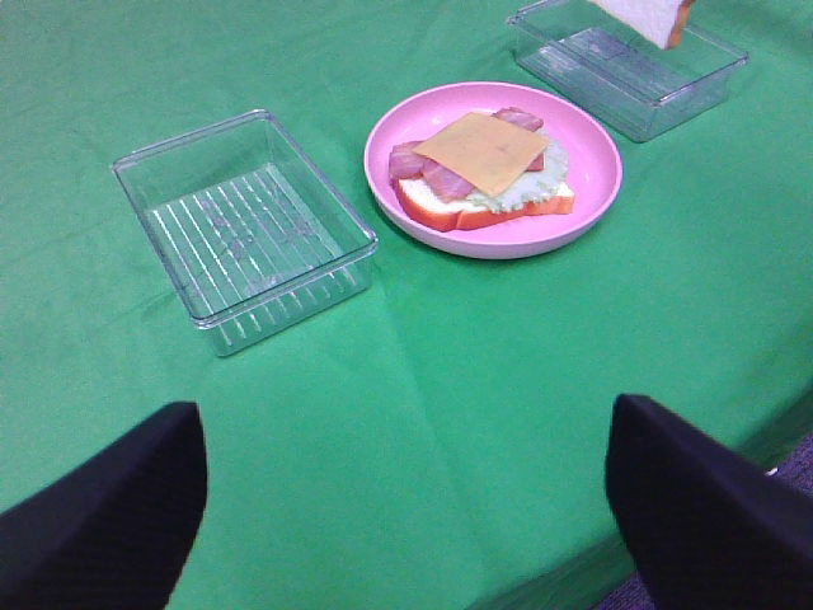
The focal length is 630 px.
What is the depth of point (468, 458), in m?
0.380
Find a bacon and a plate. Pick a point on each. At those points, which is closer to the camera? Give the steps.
Bacon: at (404, 162), depth ≈ 52.2 cm
Plate: at (424, 113), depth ≈ 57.7 cm
Comparison: 52.2 < 57.7
Closer to the camera: bacon
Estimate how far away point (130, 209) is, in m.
0.523
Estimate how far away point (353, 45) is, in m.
0.696
